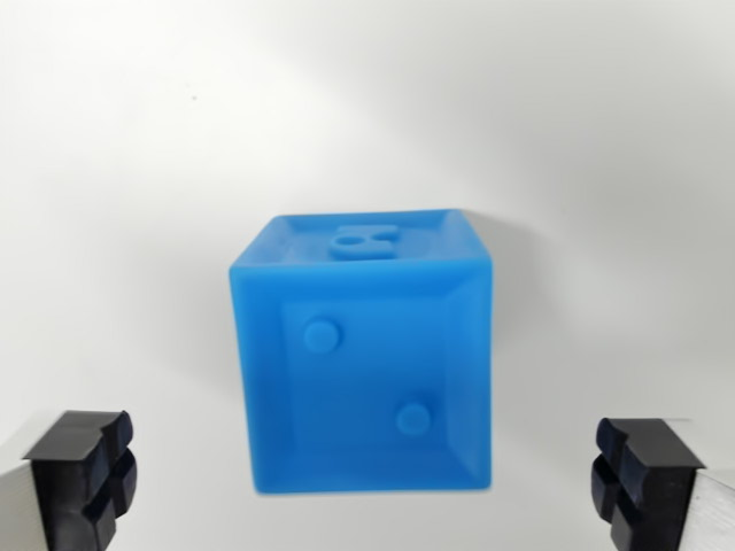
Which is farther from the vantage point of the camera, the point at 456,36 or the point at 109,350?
the point at 109,350

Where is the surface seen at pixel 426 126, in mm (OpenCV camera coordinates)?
(14, -41, 159)

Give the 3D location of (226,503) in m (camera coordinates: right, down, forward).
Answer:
(-0.049, 0.074, 0.193)

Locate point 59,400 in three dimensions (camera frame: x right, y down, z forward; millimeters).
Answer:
(-99, 38, 183)

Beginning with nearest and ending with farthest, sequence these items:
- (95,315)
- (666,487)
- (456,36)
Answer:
1. (666,487)
2. (456,36)
3. (95,315)

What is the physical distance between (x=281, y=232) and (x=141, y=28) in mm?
66

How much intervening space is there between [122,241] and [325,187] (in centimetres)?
6.1

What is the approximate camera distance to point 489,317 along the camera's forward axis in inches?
4.78

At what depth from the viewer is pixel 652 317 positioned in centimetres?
17.3

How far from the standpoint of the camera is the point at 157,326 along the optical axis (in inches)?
6.93

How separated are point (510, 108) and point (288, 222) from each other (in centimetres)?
6.8

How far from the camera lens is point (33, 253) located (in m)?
0.17

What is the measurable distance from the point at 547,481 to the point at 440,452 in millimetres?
76

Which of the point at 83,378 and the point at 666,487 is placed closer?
the point at 666,487

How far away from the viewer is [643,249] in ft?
0.55

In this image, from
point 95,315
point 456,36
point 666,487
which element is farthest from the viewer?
point 95,315

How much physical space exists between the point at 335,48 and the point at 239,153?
3.8cm

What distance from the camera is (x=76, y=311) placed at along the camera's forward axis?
0.17 meters

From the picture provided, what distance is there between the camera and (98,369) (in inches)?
7.09

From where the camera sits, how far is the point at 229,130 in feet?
0.53

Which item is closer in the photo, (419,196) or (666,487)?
(666,487)

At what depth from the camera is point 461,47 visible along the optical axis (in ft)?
0.50

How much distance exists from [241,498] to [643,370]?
13.4 cm
